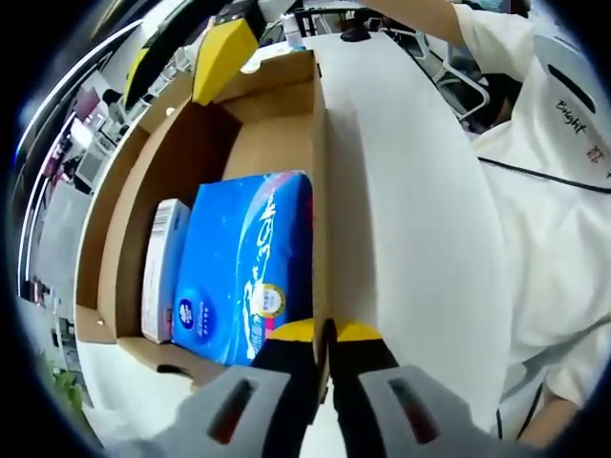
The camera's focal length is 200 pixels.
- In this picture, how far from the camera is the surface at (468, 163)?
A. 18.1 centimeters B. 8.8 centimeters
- A
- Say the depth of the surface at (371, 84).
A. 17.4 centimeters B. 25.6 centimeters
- B
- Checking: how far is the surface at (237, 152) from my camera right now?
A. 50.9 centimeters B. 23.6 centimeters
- B
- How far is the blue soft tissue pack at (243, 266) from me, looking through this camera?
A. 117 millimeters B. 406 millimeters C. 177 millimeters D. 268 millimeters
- A
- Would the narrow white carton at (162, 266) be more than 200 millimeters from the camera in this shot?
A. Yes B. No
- B
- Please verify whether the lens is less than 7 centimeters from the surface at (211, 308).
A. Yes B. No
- B
